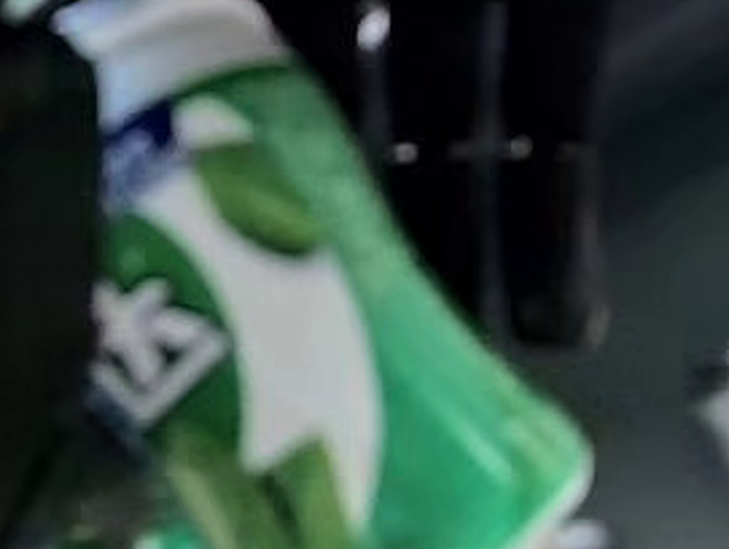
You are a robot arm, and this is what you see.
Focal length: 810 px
Q: Depth reading at the spot at <90, 135>? Tell me briefly.
A: The spot at <90, 135> lies at roughly 6.4 cm from the camera.
Q: how far apart the spot at <345, 542> and the spot at <143, 92>
Tell me briefly.
A: Measured in 3D, the distance from the spot at <345, 542> to the spot at <143, 92> is 4.6 cm.
Q: Distance of the spot at <90, 135> relative to the spot at <334, 383>? Tell me briefly.
A: The distance from the spot at <334, 383> to the spot at <90, 135> is 3.0 cm.
Q: Given 20 cm, is the spot at <57, 324> nearer the camera than that?
A: Yes.
